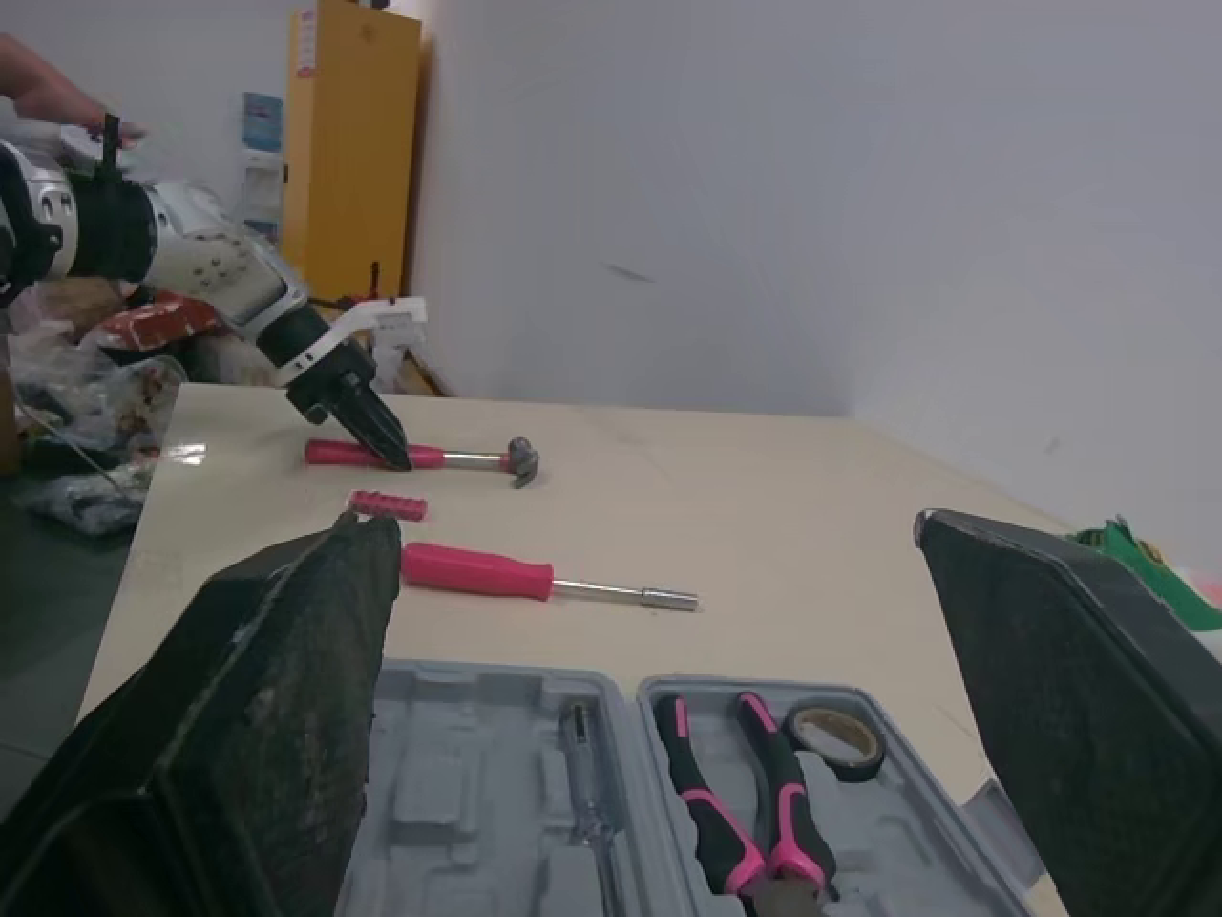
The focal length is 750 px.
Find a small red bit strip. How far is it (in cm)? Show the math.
Location: (367, 501)
Edge pixels: (350, 499), (426, 511)
Size in the image = sqrt((426 - 350)^2 + (511 - 499)^2) = 77 px
Real size: about 4.9 cm
Distance from the camera = focal length * real size / size in the image = 750 * 4.9 / 77 = 47.7 cm
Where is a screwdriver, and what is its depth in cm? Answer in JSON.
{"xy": [430, 564], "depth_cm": 41.8}
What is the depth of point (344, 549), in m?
0.082
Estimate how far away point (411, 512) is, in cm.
48.9
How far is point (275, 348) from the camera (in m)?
0.510
